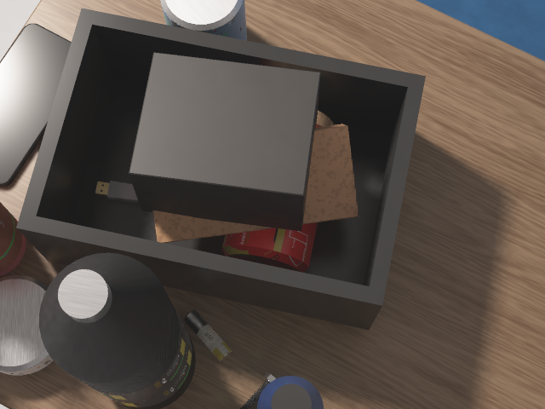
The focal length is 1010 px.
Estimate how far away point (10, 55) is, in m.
0.975
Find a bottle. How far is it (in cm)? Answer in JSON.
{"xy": [117, 331], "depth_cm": 63.5}
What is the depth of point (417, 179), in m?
0.948
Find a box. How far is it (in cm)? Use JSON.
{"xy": [226, 141], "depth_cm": 78.2}
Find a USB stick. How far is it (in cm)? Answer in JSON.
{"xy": [117, 191], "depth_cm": 93.3}
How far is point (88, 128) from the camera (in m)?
0.919
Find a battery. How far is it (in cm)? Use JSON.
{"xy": [207, 335], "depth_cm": 89.3}
